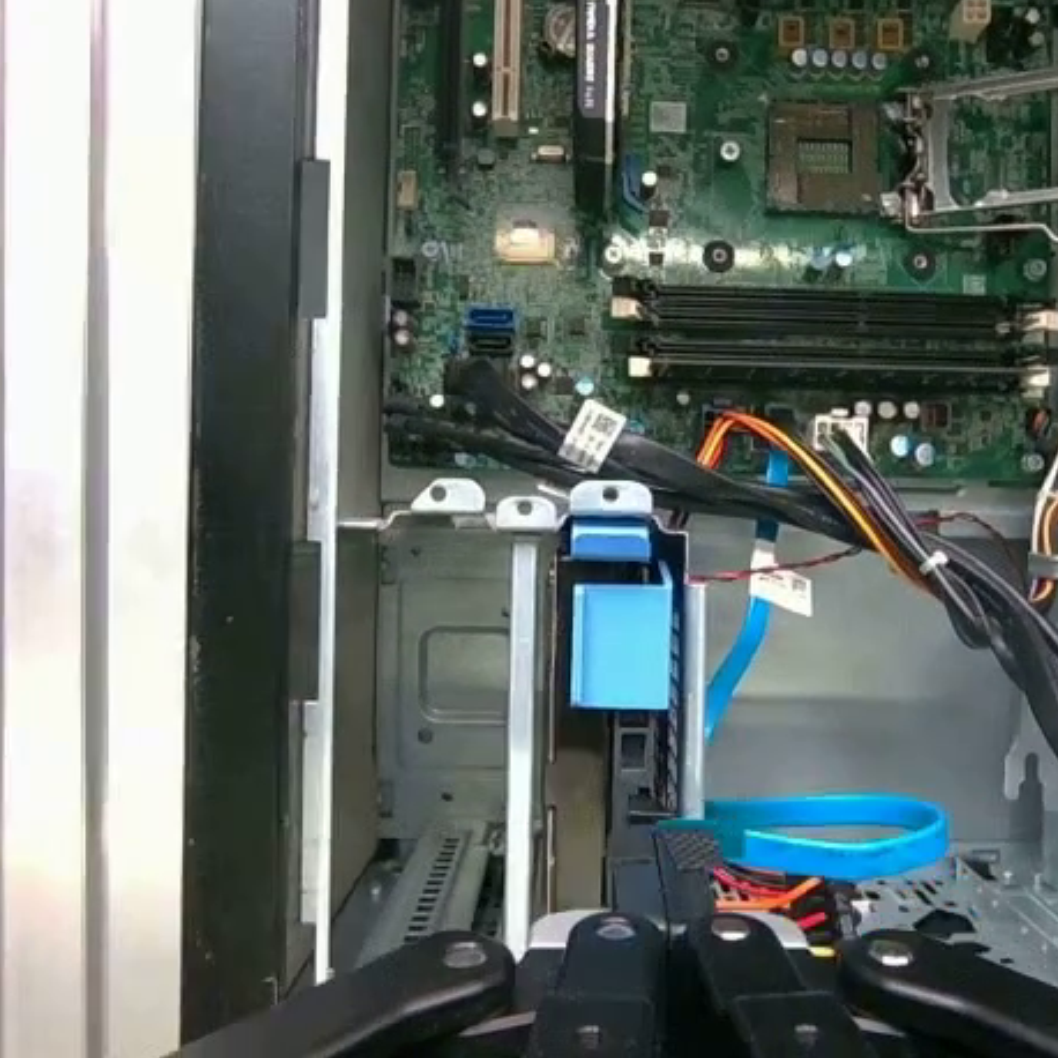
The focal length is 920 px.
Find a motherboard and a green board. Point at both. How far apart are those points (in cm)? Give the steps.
Motherboard: at (657, 148), depth ≈ 33.7 cm
Green board: at (691, 102), depth ≈ 33.7 cm
Difference across the image ≈ 2.2 cm
Depth difference = 33.7 - 33.7 = 0.0 cm
Straight-line distance = √(difference across the image² + depth difference²) = √(2.2² + 0.0²) = 2.2 cm
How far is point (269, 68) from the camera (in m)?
0.176
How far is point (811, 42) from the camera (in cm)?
33.7
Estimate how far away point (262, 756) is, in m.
0.176
